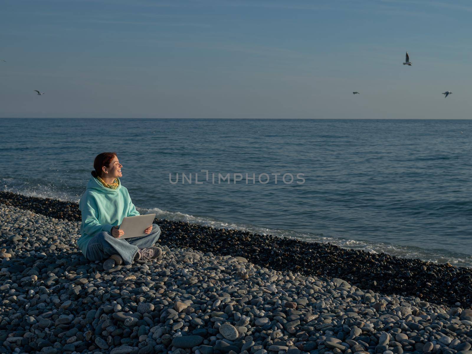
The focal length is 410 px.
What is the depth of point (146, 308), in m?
4.793
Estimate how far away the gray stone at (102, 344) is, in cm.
443.0
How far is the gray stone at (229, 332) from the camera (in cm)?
429.7
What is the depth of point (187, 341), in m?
4.191
